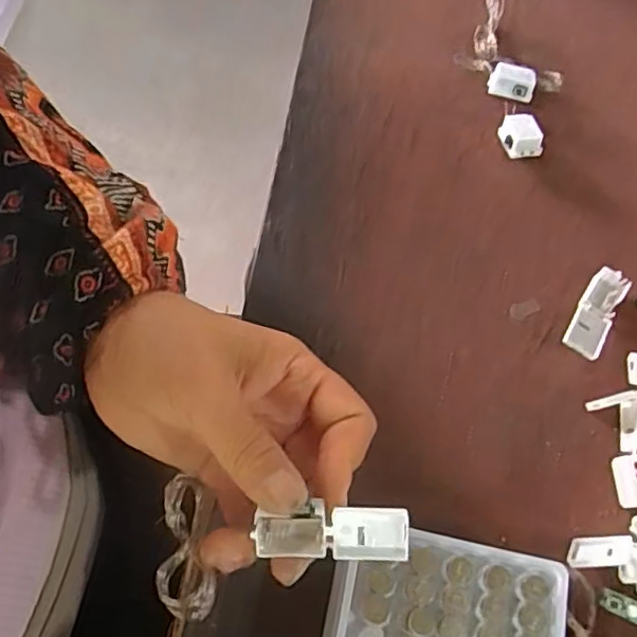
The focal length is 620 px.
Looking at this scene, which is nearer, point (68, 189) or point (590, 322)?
point (68, 189)

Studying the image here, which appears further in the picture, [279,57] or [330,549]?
[279,57]

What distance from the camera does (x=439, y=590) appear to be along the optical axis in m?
0.270

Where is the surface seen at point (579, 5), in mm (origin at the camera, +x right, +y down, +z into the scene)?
(183, -219, 438)

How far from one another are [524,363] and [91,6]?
1.373 m

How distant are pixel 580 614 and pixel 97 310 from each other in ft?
0.840

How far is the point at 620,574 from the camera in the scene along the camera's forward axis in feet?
0.962

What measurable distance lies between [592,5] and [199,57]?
1.084 meters

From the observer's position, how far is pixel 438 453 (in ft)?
1.045

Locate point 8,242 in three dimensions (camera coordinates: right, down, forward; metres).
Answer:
(-0.133, -0.033, 0.269)

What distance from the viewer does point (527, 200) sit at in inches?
15.15

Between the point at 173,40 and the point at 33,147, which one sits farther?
the point at 173,40

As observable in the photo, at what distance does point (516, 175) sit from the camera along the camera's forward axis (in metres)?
0.389

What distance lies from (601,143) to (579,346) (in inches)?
5.86

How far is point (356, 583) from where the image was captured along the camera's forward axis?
0.885 feet

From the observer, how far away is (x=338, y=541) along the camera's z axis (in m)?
0.227

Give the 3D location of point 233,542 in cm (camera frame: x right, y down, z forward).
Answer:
(-3.1, 8.2, 22.8)

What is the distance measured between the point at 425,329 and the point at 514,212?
0.325 feet

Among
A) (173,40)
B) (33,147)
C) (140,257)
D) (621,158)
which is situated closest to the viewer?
(140,257)

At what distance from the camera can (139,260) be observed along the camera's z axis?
25.9 cm

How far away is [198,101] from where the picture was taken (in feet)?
4.370

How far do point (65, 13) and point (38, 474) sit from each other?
1327 mm

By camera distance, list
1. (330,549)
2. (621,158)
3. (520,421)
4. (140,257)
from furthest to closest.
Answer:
(621,158) > (520,421) > (140,257) > (330,549)
